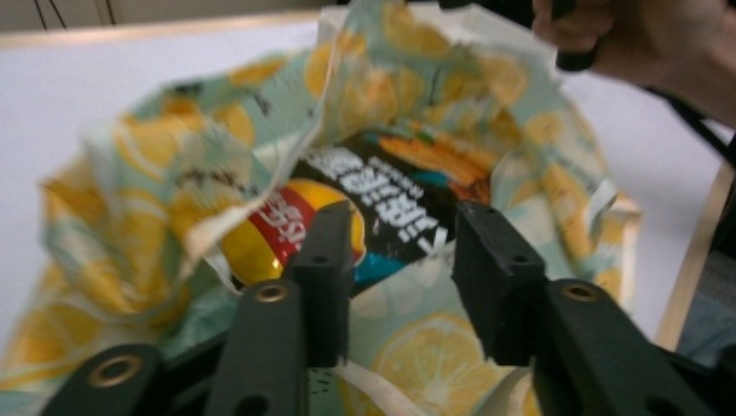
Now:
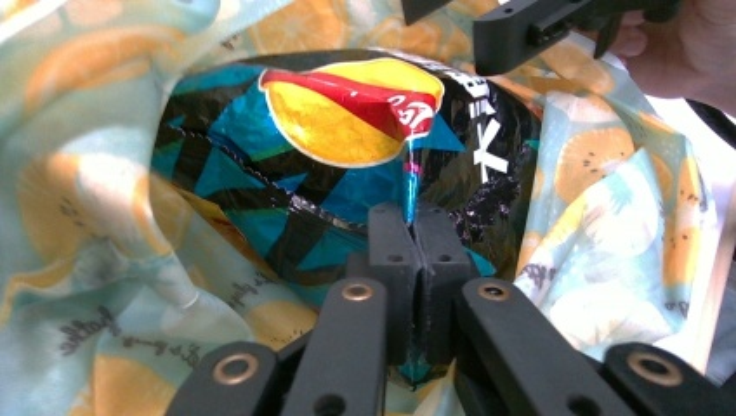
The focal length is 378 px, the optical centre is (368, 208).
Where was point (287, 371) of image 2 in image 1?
on the gripper
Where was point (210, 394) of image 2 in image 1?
on the gripper
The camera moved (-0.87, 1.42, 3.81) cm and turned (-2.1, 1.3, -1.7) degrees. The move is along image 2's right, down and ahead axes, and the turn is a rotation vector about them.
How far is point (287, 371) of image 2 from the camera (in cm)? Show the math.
In image 1: it moves with the camera, so can't triangulate
Depth ≈ 6.3 cm
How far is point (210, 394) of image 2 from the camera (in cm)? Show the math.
In image 1: it moves with the camera, so can't triangulate
Depth ≈ 5.3 cm
